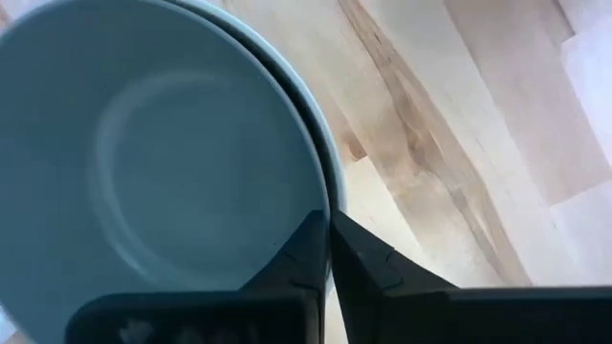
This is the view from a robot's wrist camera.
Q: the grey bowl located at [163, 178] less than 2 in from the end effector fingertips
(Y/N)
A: N
